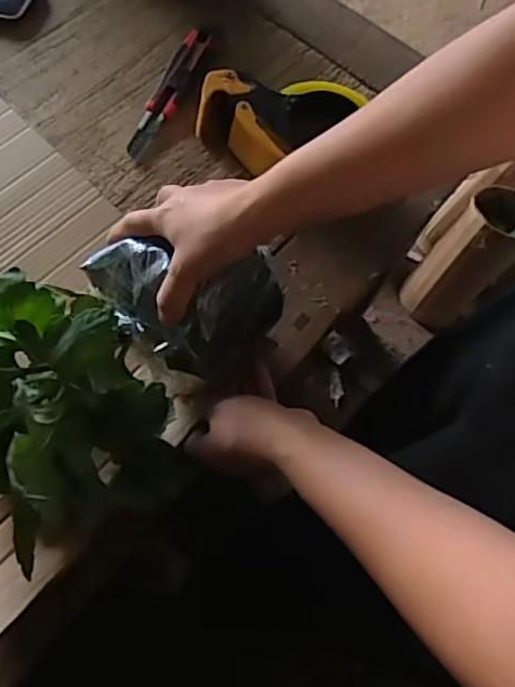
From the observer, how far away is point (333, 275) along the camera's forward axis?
595 mm

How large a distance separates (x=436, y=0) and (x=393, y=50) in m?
1.194

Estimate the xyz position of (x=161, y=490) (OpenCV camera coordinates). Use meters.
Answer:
(-0.071, 0.102, 0.460)

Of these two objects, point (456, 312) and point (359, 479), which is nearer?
point (359, 479)

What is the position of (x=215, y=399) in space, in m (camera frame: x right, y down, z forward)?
(-0.032, 0.039, 0.465)

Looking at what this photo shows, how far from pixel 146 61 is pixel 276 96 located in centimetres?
17.5

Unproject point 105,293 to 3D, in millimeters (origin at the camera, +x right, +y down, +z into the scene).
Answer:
(-116, -39, 459)

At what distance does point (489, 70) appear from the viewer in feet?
0.940

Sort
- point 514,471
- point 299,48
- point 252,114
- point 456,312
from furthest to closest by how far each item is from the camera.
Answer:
point 456,312 > point 299,48 > point 252,114 > point 514,471

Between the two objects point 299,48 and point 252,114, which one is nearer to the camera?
point 252,114

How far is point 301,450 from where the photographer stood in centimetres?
39.3

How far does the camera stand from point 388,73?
67.0cm

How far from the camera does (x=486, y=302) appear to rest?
4.007 ft

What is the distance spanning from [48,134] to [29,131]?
0.76 inches

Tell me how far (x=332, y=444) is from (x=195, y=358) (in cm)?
11.2

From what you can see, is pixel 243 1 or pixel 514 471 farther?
pixel 243 1

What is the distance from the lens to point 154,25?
652 millimetres

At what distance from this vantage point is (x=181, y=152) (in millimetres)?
607

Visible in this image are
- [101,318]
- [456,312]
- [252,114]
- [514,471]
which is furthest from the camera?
[456,312]

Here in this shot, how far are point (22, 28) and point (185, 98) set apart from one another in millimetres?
216

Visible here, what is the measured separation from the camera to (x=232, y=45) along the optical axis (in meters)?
0.653

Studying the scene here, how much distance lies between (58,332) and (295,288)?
0.256 m

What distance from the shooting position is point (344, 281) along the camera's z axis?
59.3cm
